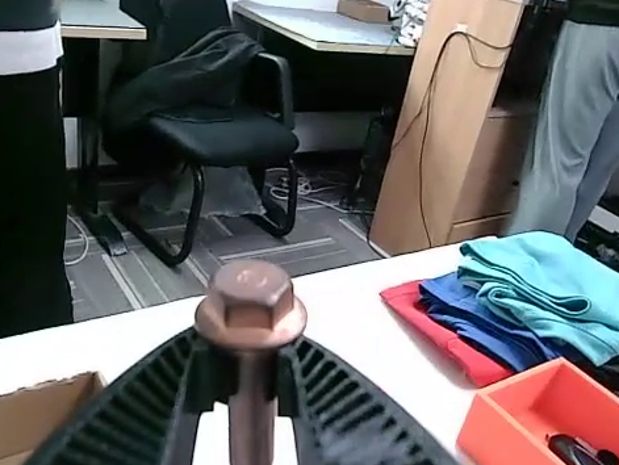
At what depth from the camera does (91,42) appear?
5.575ft

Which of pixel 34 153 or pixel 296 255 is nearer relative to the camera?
pixel 34 153

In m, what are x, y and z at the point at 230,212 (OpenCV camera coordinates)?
(-0.285, -0.074, 2.127)

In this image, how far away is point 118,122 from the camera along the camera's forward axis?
5.881 feet

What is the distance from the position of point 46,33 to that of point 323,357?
796mm

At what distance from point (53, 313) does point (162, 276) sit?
2.434ft

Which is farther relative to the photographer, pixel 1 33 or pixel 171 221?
pixel 171 221

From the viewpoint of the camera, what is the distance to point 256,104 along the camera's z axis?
2045 millimetres

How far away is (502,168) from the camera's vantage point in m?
1.898

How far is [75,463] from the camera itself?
0.284 ft

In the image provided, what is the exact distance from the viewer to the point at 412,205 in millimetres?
2022

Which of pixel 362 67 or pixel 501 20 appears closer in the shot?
pixel 501 20

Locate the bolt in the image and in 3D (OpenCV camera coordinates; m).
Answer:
(249, 304), at (-0.012, 0.014, 0.118)

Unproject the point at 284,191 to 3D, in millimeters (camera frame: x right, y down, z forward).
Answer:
(-100, -165, 2355)

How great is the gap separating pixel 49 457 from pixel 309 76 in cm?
227.7

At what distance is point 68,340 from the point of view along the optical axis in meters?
0.472

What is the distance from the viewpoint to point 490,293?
1.722 ft

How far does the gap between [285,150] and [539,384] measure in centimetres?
144.0
